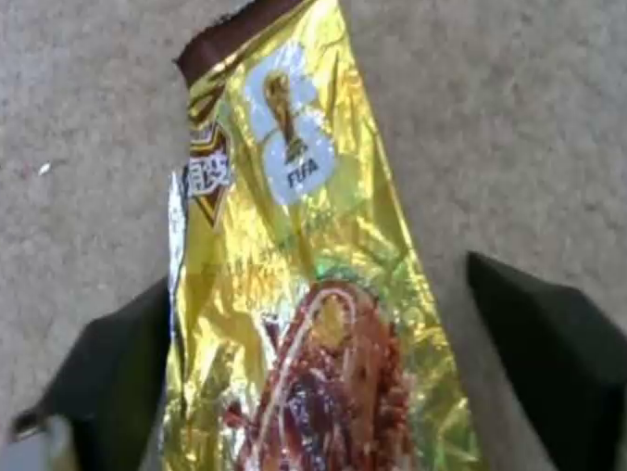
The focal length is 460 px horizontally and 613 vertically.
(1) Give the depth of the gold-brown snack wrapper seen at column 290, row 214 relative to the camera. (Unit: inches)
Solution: 4.6 inches
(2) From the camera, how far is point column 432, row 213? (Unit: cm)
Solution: 13.3 centimeters
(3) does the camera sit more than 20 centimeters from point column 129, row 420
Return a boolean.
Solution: False
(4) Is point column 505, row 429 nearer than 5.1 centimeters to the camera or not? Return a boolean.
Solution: False
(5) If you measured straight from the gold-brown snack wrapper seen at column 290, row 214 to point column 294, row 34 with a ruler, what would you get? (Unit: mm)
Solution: 38 millimeters
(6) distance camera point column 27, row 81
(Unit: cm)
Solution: 14.6 centimeters
